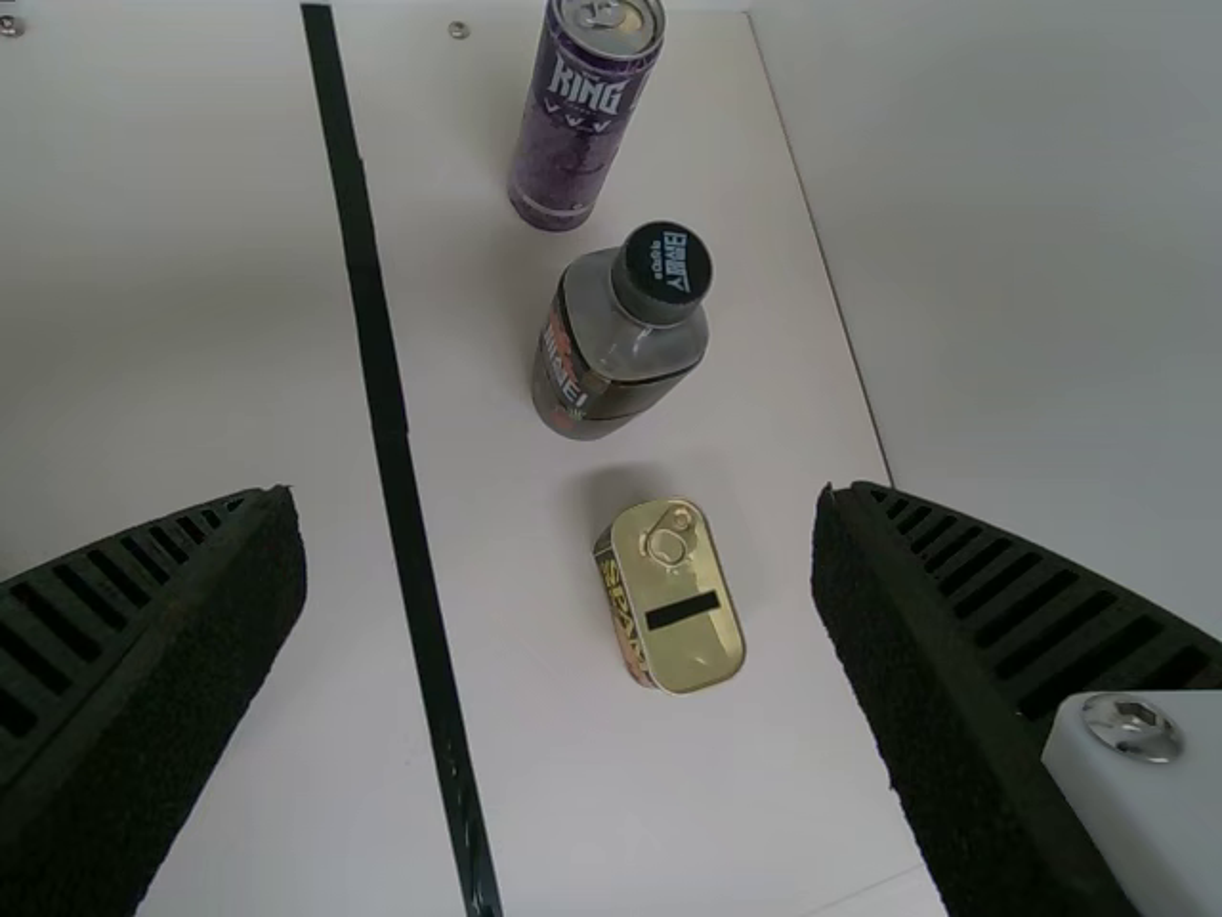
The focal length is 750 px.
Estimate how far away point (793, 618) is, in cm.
45.9
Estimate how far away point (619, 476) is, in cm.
45.2
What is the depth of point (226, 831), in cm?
35.5
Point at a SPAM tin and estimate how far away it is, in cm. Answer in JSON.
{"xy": [671, 598], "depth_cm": 39.4}
